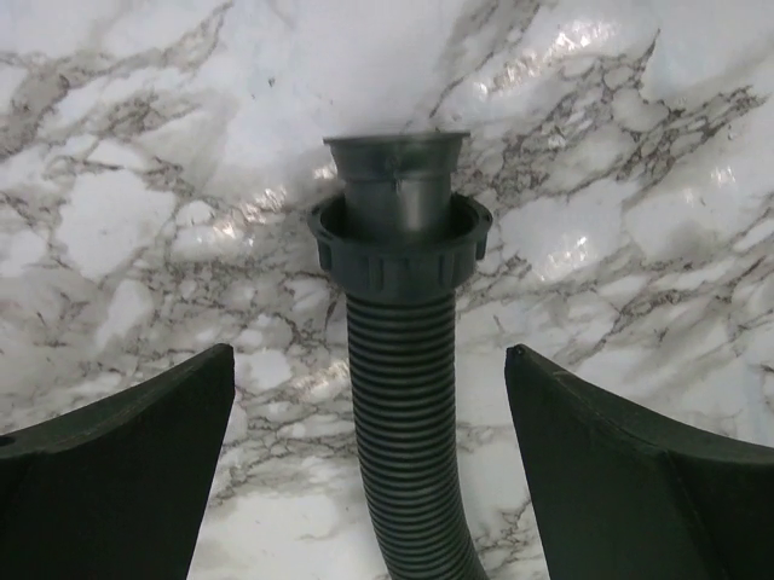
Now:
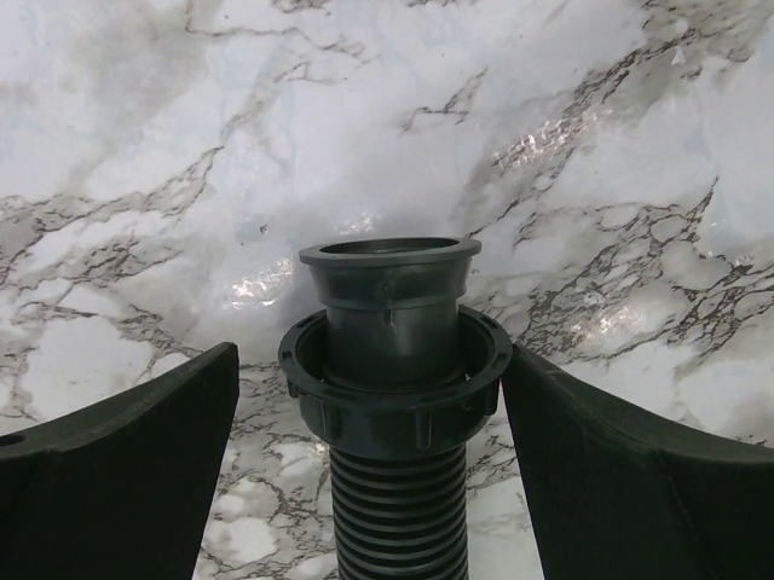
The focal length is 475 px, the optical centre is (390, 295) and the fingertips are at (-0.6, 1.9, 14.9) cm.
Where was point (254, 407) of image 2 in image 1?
[269, 248]
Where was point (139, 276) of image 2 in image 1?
[160, 129]
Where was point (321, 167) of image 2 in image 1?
[321, 22]
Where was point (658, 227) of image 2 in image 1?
[610, 76]
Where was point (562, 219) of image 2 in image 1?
[530, 69]
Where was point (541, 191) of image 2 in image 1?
[512, 43]
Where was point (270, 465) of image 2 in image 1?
[284, 301]
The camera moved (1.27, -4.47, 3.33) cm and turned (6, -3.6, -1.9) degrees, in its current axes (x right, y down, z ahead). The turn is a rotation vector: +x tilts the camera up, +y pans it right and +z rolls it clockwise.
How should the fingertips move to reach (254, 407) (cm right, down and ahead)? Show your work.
Same point in image 1: (269, 248)
Lens distortion: small
With the camera's turn undone = (269, 248) rotated by (-6, 3.6, 1.9) degrees = (302, 295)
Parallax in y = 295 - 407 = -112 px
Pixels from centre = 295 - 295 = 0 px
Depth = (focal length * move down - pixels from centre * move ahead) / parallax = (475 * (-4.47) - 0 * 3.33) / (-112) = (-2123.25 - 0) / (-112) = -2123.25 / (-112) = 19.0 cm
Right of the camera = (x - centre x) * depth / focal length = (254 - 390) * 19.0 / 475 = -5.4 cm
Down from the camera = (y - centre y) * depth / focal length = (407 - 295) * 19.0 / 475 = 4.5 cm
From the fingertips = (right, down, depth) - fingertips = (-5.4, 4.5, 19.0) - (-0.6, 1.9, 14.9) = (-4.8, 2.6, 4.1) cm
Is that point where the fingertips would close? no
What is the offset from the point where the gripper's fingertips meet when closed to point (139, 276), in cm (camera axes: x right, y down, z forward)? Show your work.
Same point in image 1: (160, 129)
Lens distortion: small
With the camera's turn undone = (160, 129) rotated by (-6, 3.6, 1.9) degrees = (207, 180)
Parallax in y = 180 - 276 = -96 px
Pixels from centre = 180 - 295 = -115 px
Depth = (focal length * move down - pixels from centre * move ahead) / parallax = (475 * (-4.47) - (-115) * 3.33) / (-96) = (-2123.25 - (-382.95)) / (-96) = -1740.3 / (-96) = 18.1 cm
Right of the camera = (x - centre x) * depth / focal length = (139 - 390) * 18.1 / 475 = -9.6 cm
Down from the camera = (y - centre y) * depth / focal length = (276 - 295) * 18.1 / 475 = -0.7 cm
From the fingertips = (right, down, depth) - fingertips = (-9.6, -0.7, 18.1) - (-0.6, 1.9, 14.9) = (-9.0, -2.6, 3.2) cm
Is that point where the fingertips would close? no
